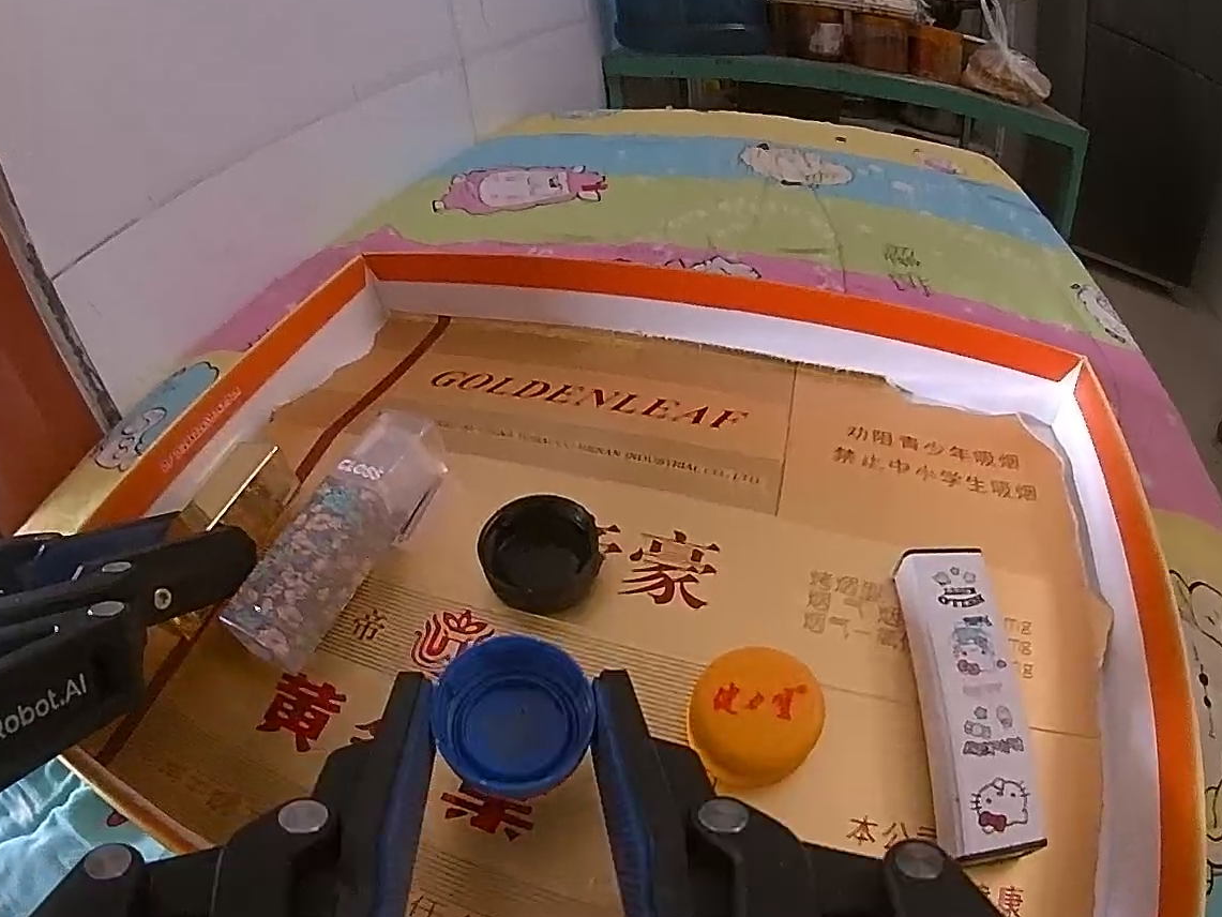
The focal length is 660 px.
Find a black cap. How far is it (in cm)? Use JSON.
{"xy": [540, 550], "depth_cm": 16.8}
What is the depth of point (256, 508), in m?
0.184
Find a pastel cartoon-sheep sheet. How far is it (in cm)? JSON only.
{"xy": [845, 201], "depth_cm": 35.0}
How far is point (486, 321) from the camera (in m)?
0.272
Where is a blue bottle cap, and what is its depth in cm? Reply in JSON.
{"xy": [513, 716], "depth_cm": 12.0}
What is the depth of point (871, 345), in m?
0.207
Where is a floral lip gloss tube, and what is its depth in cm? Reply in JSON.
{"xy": [331, 560], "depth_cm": 16.4}
